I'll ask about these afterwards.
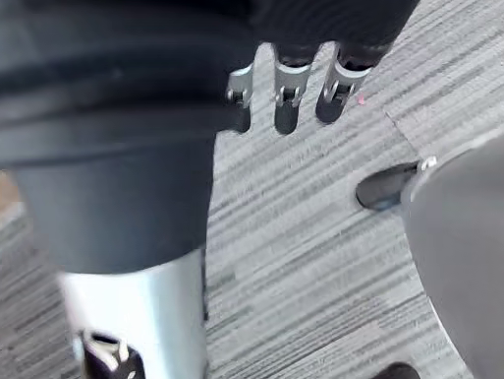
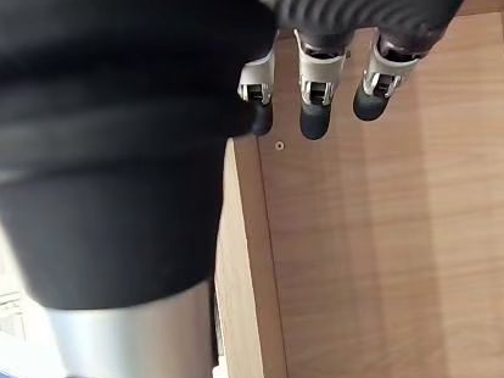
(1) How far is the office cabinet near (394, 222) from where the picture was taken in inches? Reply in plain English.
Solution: The depth is 16.5 in.
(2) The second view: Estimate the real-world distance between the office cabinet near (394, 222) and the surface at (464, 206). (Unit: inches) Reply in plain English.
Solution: Looks like 3.2 in.
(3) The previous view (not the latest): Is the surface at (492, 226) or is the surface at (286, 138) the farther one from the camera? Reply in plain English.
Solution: The surface at (286, 138) is deeper.
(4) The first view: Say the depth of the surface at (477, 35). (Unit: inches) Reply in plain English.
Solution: About 22.3 in from the camera.
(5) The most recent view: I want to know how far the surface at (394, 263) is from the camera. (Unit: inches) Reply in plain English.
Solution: The surface at (394, 263) sits about 16.4 in away.
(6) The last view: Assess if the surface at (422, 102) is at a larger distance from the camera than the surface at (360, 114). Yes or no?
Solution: yes
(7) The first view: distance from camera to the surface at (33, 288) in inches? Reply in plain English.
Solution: The surface at (33, 288) sits about 26.2 in away.
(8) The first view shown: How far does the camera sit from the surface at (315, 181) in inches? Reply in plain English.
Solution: Maybe 23.1 in.
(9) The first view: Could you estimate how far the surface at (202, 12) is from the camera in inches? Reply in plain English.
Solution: Maybe 1.6 in.
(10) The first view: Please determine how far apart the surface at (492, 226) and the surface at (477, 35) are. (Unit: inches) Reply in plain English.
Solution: Roughly 23.2 in.
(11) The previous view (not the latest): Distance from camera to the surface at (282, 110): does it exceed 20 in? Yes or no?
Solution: no
